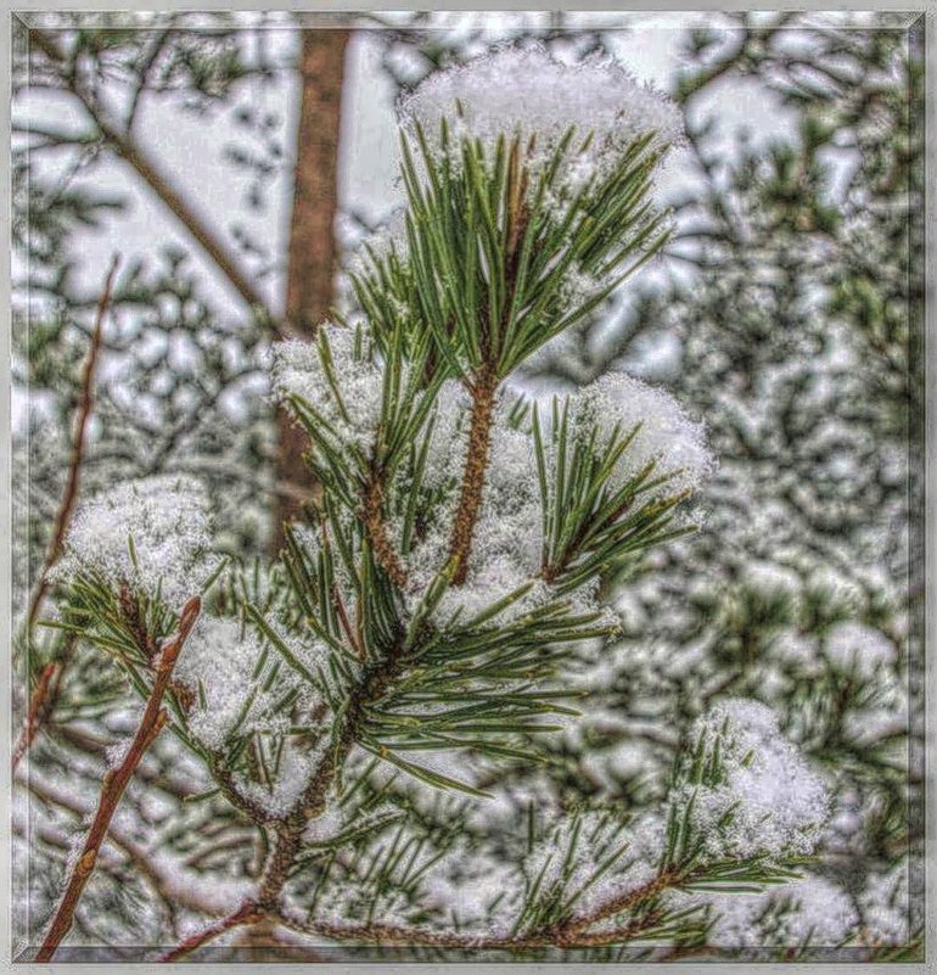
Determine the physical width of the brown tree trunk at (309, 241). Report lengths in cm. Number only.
7.7
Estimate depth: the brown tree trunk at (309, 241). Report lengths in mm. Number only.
2526
